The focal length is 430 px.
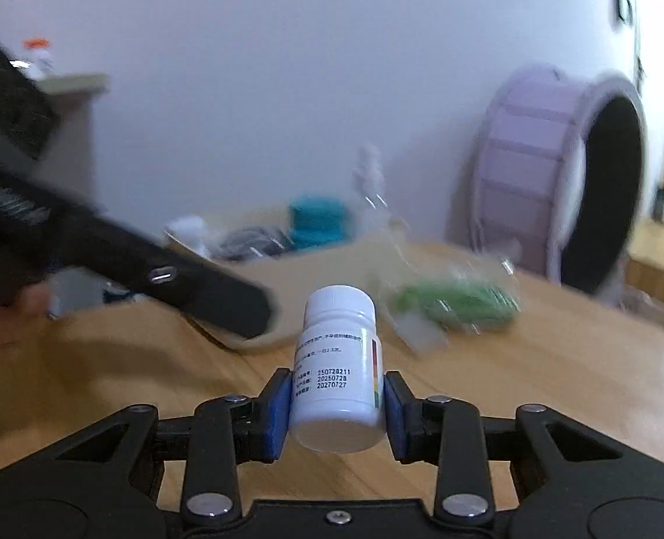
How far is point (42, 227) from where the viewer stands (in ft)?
0.356

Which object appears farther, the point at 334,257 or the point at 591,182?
the point at 591,182

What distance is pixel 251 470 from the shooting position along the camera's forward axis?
0.209m

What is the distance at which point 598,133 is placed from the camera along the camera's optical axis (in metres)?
1.402

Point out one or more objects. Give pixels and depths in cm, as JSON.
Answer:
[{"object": "white pill bottle", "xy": [339, 361], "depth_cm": 13.4}]

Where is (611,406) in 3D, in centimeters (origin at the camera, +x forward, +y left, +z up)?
(25.4, -19.9, -9.7)

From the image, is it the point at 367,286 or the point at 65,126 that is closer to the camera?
the point at 367,286

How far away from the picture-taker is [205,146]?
2.860 feet

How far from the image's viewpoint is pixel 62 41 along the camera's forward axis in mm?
623

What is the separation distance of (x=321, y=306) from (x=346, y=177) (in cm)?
97.1

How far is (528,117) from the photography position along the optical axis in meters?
1.063

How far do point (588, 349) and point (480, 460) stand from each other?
32.5 centimetres

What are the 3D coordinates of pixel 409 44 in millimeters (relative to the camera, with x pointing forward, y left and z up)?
(1051, -207, 609)

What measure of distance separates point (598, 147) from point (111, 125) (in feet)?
5.428

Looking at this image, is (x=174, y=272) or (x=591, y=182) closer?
(x=174, y=272)

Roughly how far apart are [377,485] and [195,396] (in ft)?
0.429

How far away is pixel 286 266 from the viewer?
0.994ft

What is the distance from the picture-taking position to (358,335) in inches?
5.75
